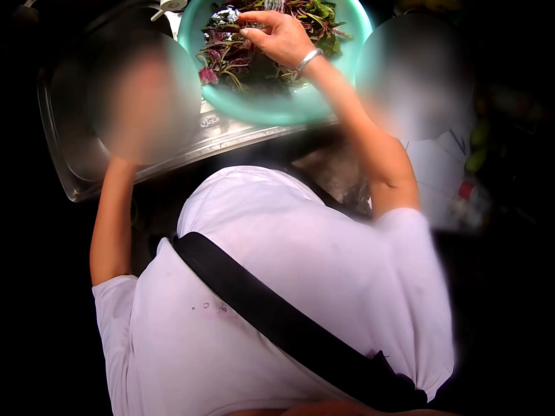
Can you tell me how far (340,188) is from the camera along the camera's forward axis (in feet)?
2.113

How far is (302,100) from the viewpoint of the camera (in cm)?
39.1

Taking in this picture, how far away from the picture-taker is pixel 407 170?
25.3cm

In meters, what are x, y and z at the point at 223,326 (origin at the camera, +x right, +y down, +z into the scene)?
(-0.037, 0.081, 0.126)

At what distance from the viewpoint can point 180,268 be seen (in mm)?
161

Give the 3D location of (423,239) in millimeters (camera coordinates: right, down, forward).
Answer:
(160, 35, 192)

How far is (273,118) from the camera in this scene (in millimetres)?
365

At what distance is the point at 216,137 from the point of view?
14.41 inches

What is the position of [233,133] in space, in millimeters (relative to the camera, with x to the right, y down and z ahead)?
(-80, -137, 369)

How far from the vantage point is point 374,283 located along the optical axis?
15.4 centimetres

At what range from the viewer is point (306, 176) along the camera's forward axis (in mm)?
888

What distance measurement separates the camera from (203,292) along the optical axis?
14.3 centimetres
